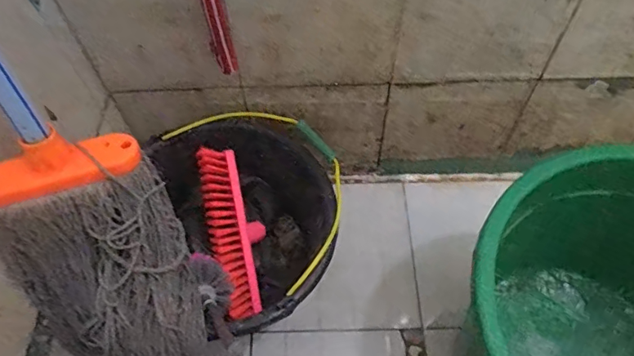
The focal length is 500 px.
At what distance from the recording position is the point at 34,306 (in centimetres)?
50.5

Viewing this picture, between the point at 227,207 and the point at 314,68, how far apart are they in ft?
0.716

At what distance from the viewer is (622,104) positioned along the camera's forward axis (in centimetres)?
72.9

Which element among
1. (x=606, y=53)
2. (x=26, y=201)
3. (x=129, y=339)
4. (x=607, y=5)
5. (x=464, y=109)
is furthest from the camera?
(x=464, y=109)

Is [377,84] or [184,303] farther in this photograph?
[377,84]

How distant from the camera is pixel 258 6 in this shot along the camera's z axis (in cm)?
56.0

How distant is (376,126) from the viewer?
0.762m

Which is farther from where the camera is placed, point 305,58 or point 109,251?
point 305,58

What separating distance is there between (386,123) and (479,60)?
0.557 ft

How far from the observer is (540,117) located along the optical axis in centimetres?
74.9

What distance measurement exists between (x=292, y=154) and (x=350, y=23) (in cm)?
22.1

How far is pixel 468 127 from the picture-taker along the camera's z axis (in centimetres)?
76.4

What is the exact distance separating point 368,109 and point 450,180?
252 mm

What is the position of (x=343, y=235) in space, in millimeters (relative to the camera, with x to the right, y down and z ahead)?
(42, 90, 778)

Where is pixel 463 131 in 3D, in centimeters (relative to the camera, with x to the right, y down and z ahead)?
(22.8, -7.3, 77.0)

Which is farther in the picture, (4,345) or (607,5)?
(607,5)

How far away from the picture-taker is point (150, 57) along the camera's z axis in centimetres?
62.0

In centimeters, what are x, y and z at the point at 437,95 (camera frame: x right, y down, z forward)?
(17.1, -11.6, 70.3)

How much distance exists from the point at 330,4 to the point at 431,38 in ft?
0.440

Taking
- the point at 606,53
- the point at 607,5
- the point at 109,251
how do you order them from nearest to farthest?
the point at 109,251, the point at 607,5, the point at 606,53

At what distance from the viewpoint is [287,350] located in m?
0.709

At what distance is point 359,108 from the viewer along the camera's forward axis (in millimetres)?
724

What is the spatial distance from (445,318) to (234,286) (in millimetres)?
322
